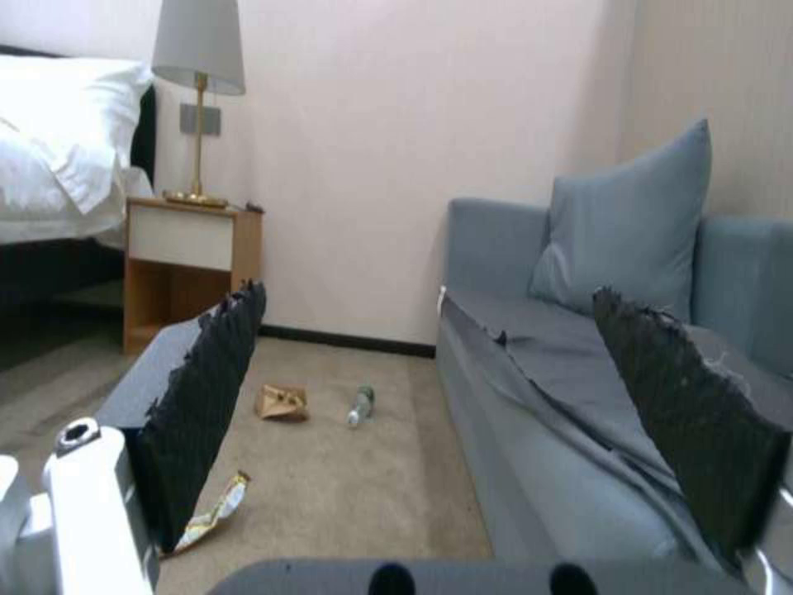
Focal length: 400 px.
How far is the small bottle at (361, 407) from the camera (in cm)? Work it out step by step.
Real size ≈ 13.4 cm
Endpoints: (354, 427), (370, 387)
Size in the image = sqrt((370 - 354)^2 + (427 - 387)^2) = 43 px
Distance from the camera = focal length * real size / size in the image = 400 * 13.4 / 43 = 124.7 cm
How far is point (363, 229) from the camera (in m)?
1.848
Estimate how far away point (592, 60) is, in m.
1.801
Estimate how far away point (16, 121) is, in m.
1.102
